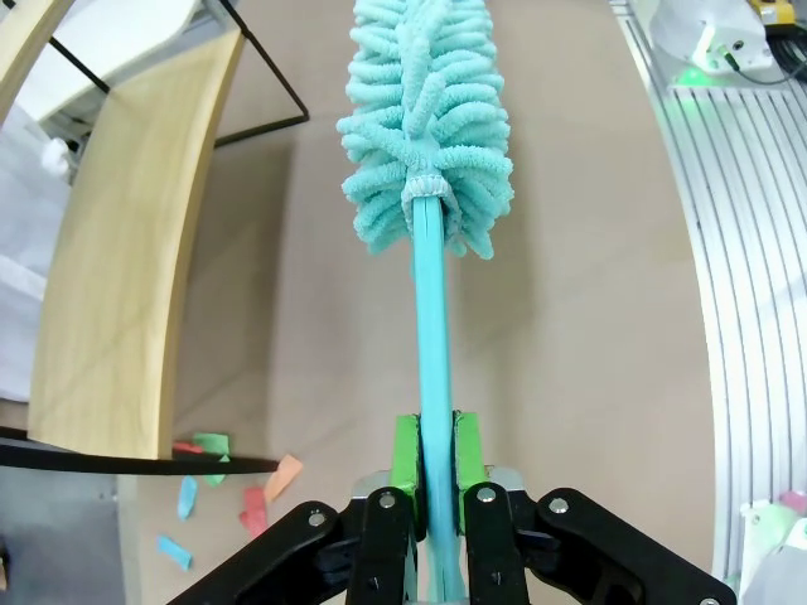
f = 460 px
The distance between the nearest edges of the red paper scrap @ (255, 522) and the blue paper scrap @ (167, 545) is 8.7 centimetres.
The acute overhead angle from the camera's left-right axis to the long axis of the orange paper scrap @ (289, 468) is 52 deg.
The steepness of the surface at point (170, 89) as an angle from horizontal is 0 deg.
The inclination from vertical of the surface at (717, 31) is 23 deg.
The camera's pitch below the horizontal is 67 deg.
